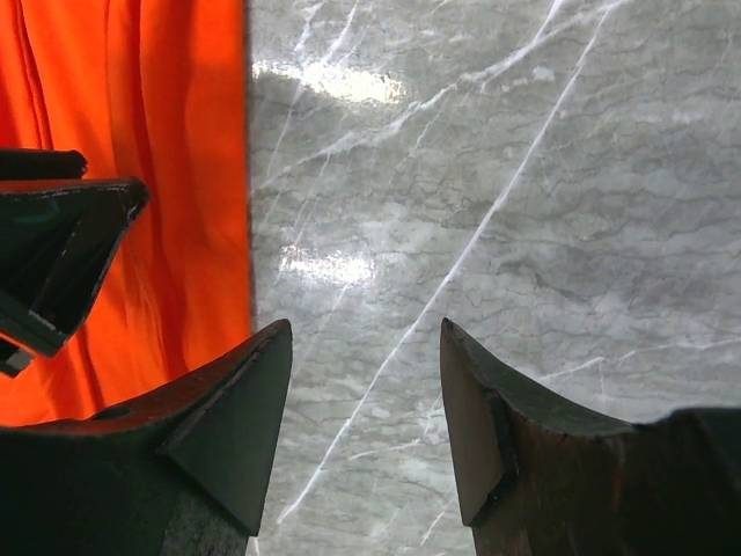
<question>I want to know the distance between the gripper fingertips and the orange cloth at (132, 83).</question>
<answer>~16.5 centimetres</answer>
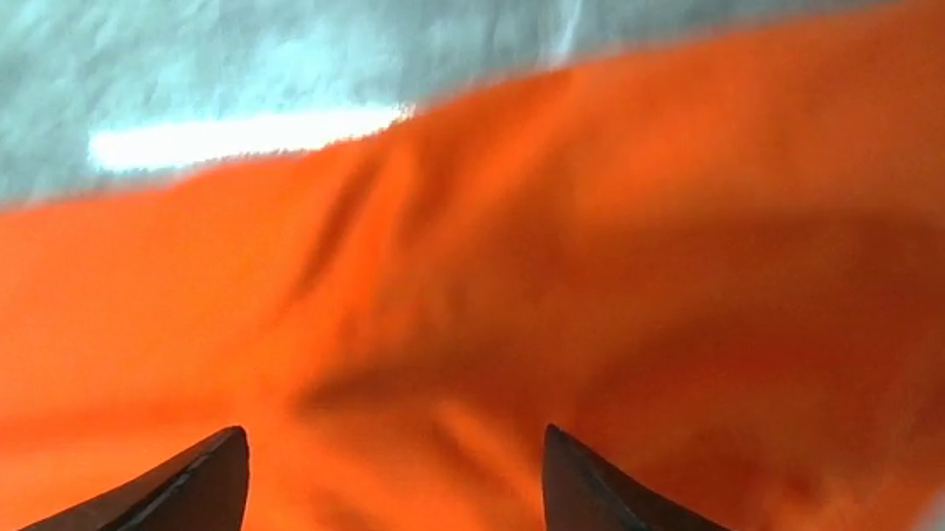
<question>I want to know the distance between the gripper fingertips and the orange cloth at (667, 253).</question>
<answer>~7.2 centimetres</answer>
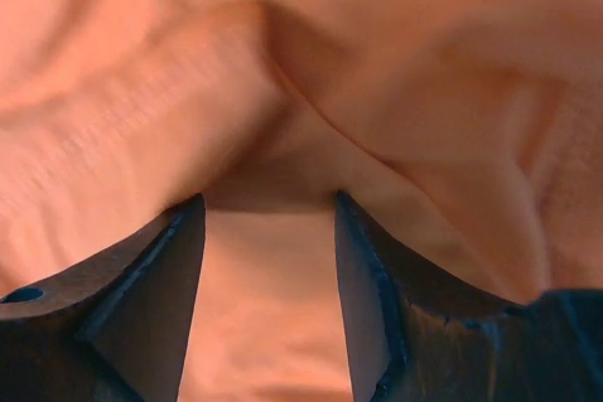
<question>I want to know the distance between the gripper fingertips and the cloth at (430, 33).</question>
<answer>~6.8 centimetres</answer>
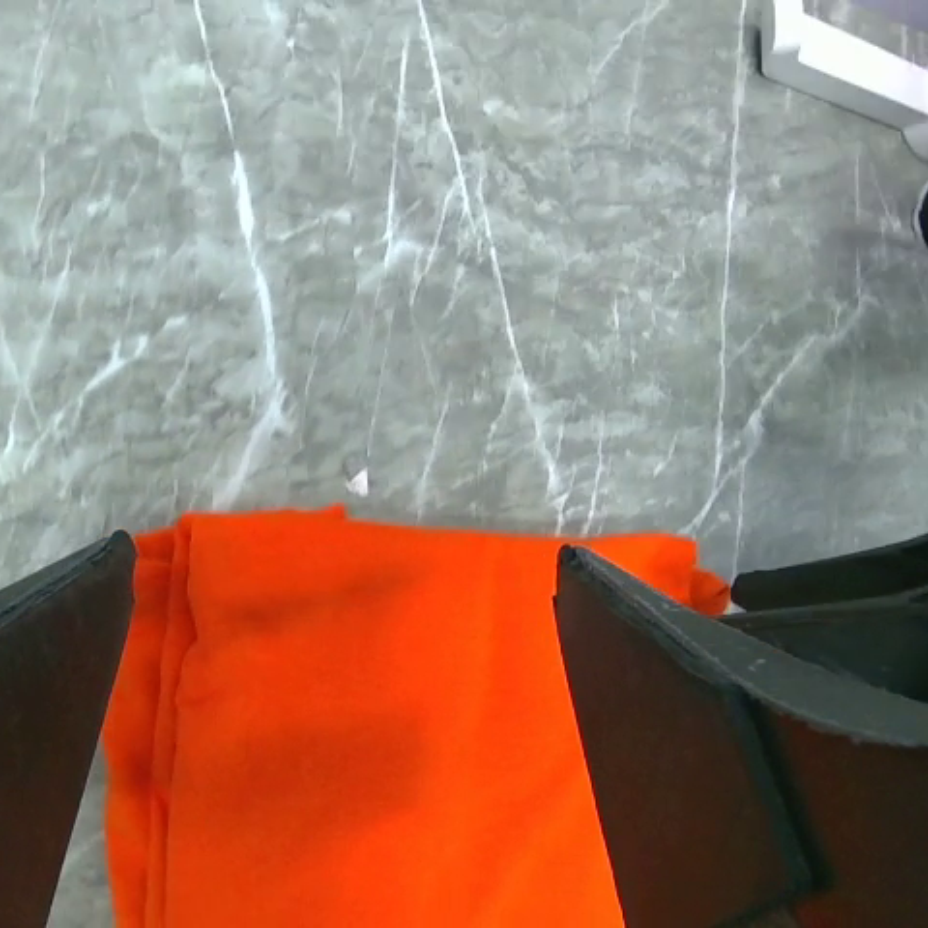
<question>I want to know the distance between the gripper fingertips and the orange cloth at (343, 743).</question>
<answer>~12.1 centimetres</answer>
